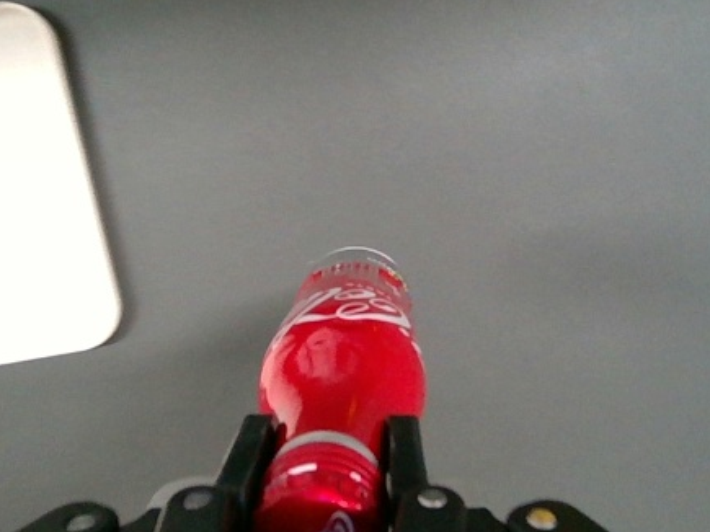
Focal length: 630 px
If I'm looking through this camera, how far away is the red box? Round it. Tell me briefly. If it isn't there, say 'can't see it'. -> can't see it
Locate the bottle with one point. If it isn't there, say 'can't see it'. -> (335, 382)
